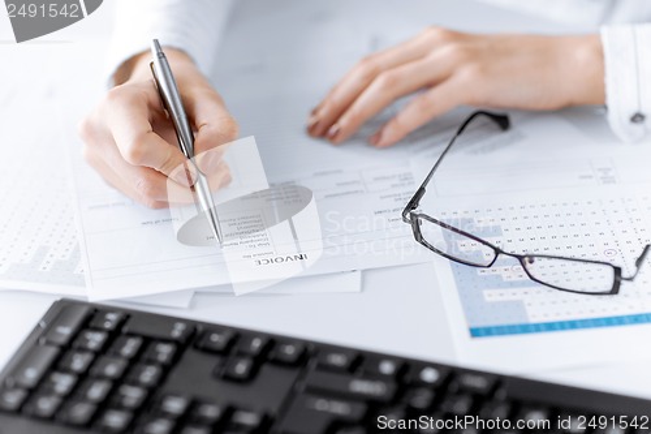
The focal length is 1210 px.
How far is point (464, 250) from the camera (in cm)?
64.8
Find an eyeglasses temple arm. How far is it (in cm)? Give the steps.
Location: (460, 130)
Edge pixels: (402, 220), (492, 114)
Apparent span = sqrt((492 - 402)^2 + (220 - 114)^2) = 139 px
Physical span ≈ 8.7 cm
Depth = focal length * physical span / apparent span = 1210 * 8.7 / 139 = 75.7 cm
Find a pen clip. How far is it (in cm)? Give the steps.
Location: (159, 90)
Edge pixels: (150, 61), (167, 117)
Apparent span = sqrt((167 - 150)^2 + (117 - 61)^2) = 59 px
Physical span ≈ 3.4 cm
Depth = focal length * physical span / apparent span = 1210 * 3.4 / 59 = 69.7 cm
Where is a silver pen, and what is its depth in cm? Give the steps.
Location: (182, 130)
Edge pixels: (154, 39), (219, 243)
Apparent span = sqrt((219 - 154)^2 + (243 - 39)^2) = 214 px
Physical span ≈ 12.1 cm
Depth = focal length * physical span / apparent span = 1210 * 12.1 / 214 = 68.4 cm
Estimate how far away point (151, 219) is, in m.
0.684
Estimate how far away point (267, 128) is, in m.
0.764
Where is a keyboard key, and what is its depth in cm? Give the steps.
Location: (352, 386)
Edge pixels: (306, 379), (395, 392)
Apparent span = sqrt((395 - 306)^2 + (392 - 379)^2) = 90 px
Physical span ≈ 4.0 cm
Depth = focal length * physical span / apparent span = 1210 * 4.0 / 90 = 53.8 cm
